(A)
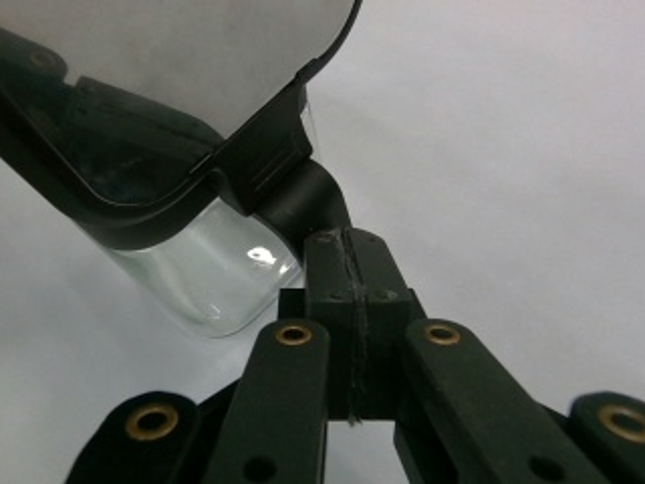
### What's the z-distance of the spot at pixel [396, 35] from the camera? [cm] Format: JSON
{"value_cm": 24.2}

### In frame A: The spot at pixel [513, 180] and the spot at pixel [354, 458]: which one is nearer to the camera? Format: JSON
{"value": "spot at pixel [354, 458]"}

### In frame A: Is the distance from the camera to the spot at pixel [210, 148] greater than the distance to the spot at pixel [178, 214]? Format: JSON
{"value": false}

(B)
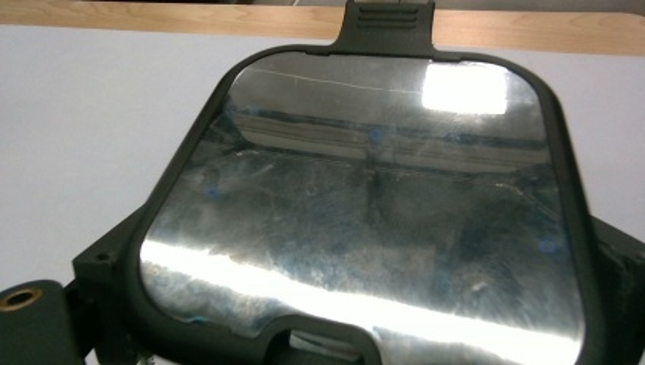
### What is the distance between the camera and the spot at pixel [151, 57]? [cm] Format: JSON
{"value_cm": 25.4}

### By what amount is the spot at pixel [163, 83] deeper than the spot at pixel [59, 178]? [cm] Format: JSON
{"value_cm": 4.7}

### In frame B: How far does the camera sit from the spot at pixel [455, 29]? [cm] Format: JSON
{"value_cm": 28.2}

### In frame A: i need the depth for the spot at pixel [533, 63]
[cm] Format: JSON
{"value_cm": 21.3}

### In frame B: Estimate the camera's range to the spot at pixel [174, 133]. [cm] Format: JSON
{"value_cm": 20.0}

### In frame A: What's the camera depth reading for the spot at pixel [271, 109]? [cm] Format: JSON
{"value_cm": 8.5}

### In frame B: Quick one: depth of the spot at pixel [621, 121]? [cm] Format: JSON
{"value_cm": 17.6}

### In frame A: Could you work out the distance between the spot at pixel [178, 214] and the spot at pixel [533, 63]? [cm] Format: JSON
{"value_cm": 19.3}

